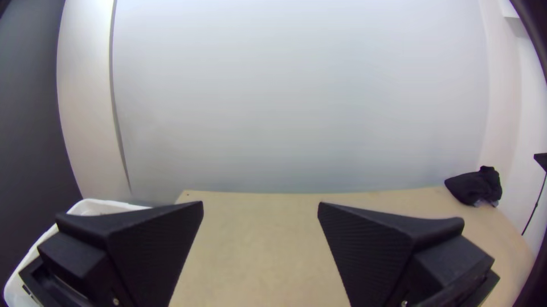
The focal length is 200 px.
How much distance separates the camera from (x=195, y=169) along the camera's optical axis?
69.1cm

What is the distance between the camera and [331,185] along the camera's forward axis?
0.680m

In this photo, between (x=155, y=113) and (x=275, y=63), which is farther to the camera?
(x=155, y=113)

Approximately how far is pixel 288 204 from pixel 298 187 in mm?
190

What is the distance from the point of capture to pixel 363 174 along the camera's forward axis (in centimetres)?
65.9

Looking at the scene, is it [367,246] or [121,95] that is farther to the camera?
[121,95]

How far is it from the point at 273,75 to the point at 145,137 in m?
0.521

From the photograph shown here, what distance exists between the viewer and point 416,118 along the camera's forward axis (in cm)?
56.6

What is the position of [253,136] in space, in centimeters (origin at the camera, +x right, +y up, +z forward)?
(-1.9, 6.7, 63.5)

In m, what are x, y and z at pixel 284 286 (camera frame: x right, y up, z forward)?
(0.041, -0.219, 0.280)

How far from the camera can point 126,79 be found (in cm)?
58.3

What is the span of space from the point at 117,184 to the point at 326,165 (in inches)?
36.47

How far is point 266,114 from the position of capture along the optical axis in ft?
1.990

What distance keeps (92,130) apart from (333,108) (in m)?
1.022

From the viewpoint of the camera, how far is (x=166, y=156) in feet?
2.236

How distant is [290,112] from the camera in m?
0.599

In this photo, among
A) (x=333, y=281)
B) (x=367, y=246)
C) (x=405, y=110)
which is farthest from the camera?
(x=405, y=110)

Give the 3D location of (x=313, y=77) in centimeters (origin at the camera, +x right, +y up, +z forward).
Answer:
(16.6, 24.6, 55.6)

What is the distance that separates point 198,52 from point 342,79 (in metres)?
0.470

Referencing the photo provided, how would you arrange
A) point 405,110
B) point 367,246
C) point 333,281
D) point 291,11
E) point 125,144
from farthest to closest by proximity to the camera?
point 125,144, point 405,110, point 291,11, point 333,281, point 367,246

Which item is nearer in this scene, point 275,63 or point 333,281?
point 333,281

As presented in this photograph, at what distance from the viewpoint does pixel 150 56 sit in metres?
0.552

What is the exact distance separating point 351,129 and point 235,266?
53.9 cm
